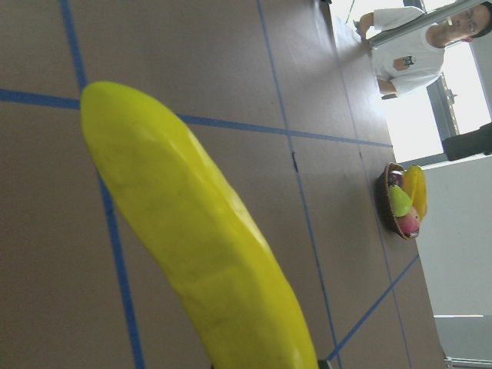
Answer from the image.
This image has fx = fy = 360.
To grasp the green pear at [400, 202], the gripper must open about 52 mm.
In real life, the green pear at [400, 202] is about 83 mm long.
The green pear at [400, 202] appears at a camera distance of 963 mm.
